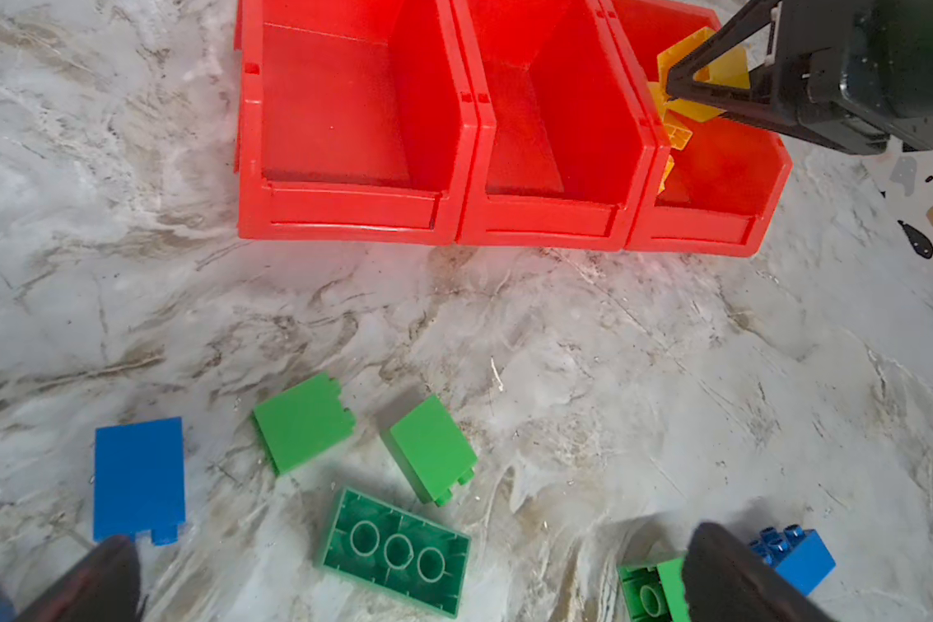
<question>Across the image, toward the blue lego at (x=137, y=501), which way does the long green brick at (x=389, y=549) need to go? Left or right?</question>
<answer>left</answer>
<question>Would the gripper's fingertips be short of the long green brick at (x=389, y=549) after a 20 centimetres push forward? Return a boolean.</question>
<answer>false</answer>
